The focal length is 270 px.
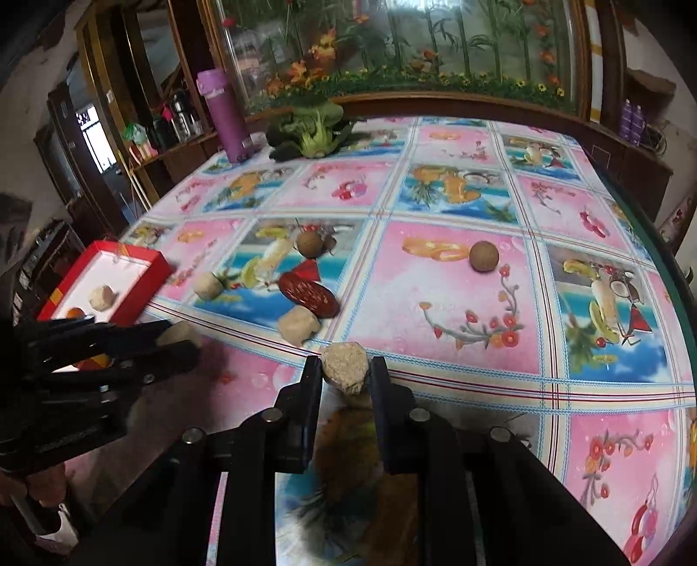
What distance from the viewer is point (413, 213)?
229 millimetres

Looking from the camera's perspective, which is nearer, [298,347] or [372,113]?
[298,347]

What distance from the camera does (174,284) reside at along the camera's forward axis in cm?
23.0

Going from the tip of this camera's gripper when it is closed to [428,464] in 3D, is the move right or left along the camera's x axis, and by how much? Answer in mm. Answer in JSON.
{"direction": "right", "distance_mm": 20}

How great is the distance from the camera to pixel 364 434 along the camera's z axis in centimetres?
11.9

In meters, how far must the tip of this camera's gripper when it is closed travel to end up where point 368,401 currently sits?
0.022

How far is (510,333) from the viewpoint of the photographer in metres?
0.138

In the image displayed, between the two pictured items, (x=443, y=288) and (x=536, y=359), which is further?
(x=443, y=288)

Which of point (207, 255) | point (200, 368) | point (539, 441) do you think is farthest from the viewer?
point (207, 255)

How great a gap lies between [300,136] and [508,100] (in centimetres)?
102.4

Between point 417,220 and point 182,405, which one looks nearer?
point 182,405

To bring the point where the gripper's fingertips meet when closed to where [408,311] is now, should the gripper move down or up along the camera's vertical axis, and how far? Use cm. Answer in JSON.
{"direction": "up", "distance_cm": 2.6}

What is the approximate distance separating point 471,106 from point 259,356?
3.903ft

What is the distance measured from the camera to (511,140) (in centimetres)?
31.7

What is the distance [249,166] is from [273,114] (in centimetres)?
91.6

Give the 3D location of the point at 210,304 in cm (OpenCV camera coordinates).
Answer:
(-11.1, 0.8, 20.0)

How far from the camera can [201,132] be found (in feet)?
4.011

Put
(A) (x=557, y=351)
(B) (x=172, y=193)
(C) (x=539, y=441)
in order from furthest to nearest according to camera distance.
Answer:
(B) (x=172, y=193) → (A) (x=557, y=351) → (C) (x=539, y=441)

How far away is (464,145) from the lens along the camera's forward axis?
1.085 feet

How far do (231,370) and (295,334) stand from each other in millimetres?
50

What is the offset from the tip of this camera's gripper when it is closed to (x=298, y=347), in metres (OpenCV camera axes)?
(-0.030, -0.004, 0.031)

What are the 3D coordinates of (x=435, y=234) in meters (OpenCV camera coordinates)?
(0.074, -0.048, 0.206)

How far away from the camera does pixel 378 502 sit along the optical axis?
9.4 cm

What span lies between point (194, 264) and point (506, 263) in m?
0.286

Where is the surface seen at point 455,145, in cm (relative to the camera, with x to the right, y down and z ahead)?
(16.5, -22.4, 33.4)

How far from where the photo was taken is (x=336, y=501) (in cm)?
9.7

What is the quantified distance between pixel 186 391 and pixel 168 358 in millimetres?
52
